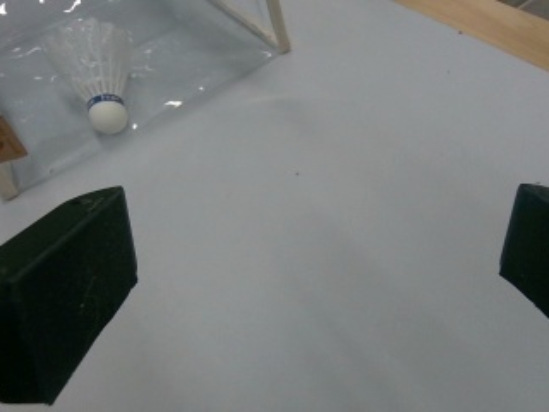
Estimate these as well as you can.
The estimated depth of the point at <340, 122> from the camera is 10.7 inches.
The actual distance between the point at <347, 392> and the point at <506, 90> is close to 9.7 inches.
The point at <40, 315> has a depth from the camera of 2.4 inches.
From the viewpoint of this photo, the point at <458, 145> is 9.8 inches away.
